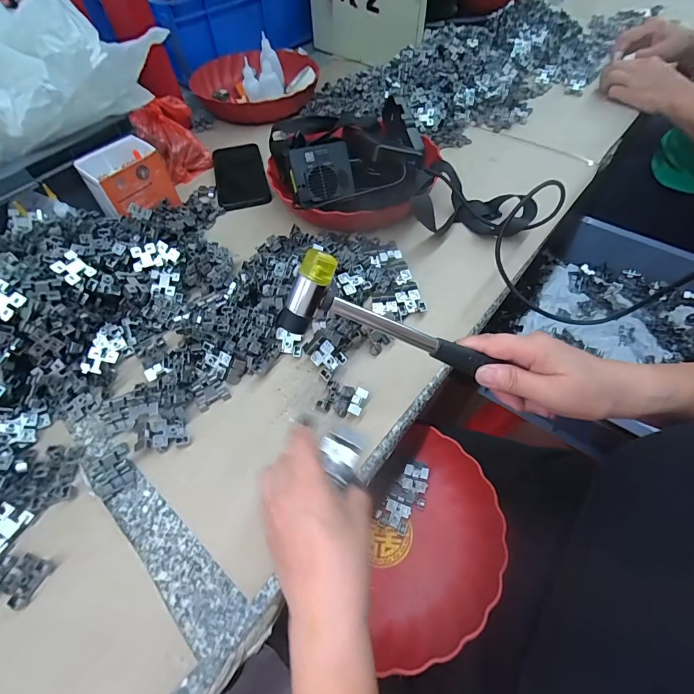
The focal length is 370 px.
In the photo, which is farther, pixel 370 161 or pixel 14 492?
pixel 370 161

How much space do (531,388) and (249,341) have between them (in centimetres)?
27.0

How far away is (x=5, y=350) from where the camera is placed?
1.135 ft

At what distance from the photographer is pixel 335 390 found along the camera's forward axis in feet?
1.216

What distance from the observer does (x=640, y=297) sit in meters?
0.732

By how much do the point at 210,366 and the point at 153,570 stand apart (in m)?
0.183

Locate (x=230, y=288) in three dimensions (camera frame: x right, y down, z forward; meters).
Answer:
(-0.138, -0.069, 0.438)

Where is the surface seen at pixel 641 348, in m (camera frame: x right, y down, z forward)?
(0.528, 0.002, 0.665)

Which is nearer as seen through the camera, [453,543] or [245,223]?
[453,543]

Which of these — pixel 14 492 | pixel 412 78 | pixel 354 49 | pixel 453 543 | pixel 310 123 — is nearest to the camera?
pixel 14 492

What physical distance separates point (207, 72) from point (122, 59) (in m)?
0.440

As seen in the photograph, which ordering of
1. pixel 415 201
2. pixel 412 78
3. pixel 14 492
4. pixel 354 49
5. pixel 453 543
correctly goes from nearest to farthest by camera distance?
pixel 14 492, pixel 453 543, pixel 415 201, pixel 412 78, pixel 354 49

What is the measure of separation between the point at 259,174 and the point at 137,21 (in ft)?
0.919

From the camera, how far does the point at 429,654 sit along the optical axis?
336 millimetres

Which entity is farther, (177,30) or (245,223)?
(177,30)

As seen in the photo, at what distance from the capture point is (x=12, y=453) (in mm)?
338

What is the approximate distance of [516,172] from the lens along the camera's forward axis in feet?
2.091

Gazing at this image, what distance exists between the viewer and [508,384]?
286 mm

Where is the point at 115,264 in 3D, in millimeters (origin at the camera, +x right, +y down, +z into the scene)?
(-269, -96, 431)

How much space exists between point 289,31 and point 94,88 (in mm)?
697

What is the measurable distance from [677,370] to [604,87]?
69.5 centimetres

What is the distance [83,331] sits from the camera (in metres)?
0.399

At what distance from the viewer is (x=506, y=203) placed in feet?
1.677
